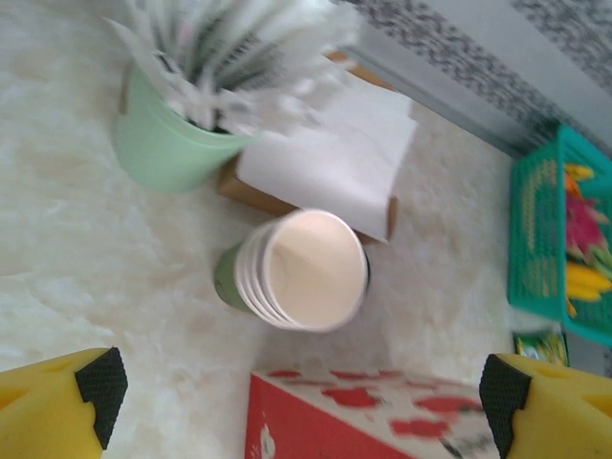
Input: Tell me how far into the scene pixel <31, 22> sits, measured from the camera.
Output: 0.339 m.
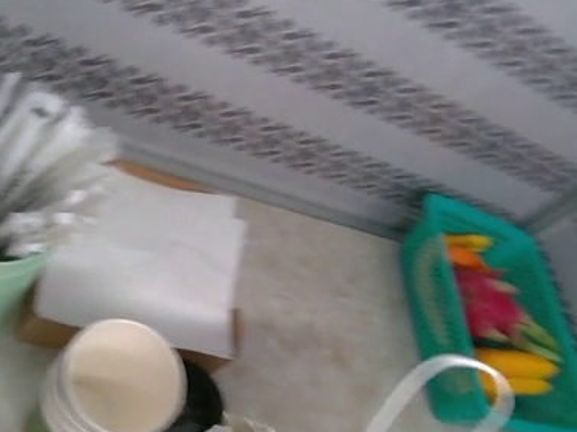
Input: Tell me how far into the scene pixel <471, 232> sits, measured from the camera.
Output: 0.984 m.
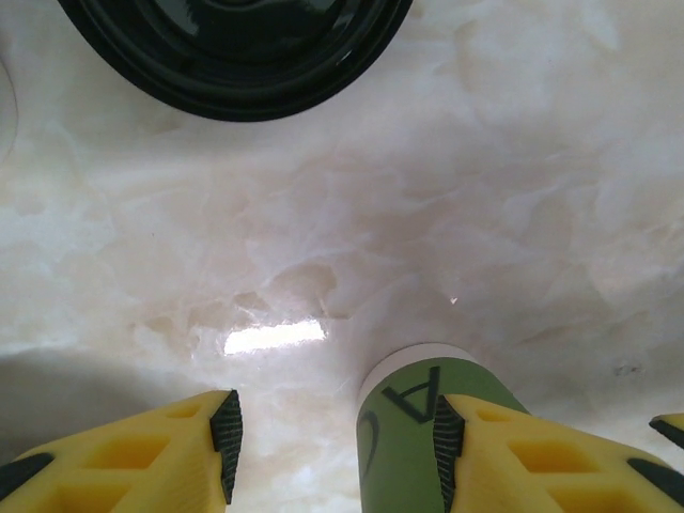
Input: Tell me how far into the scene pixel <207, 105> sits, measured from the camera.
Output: 0.108 m.
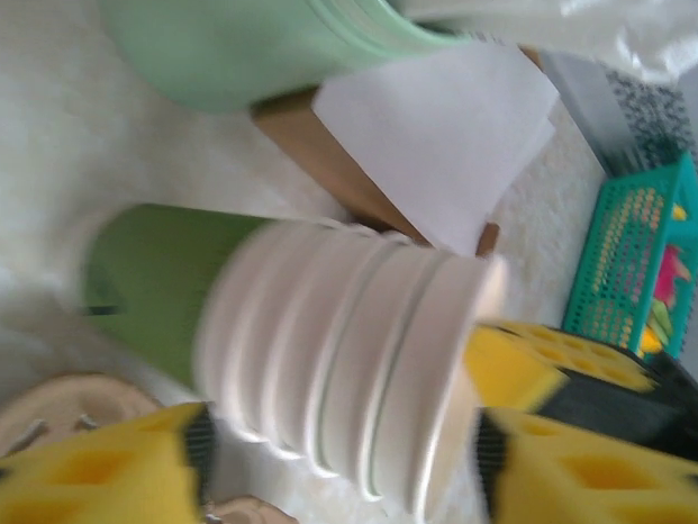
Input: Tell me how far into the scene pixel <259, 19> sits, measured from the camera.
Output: 0.147 m.
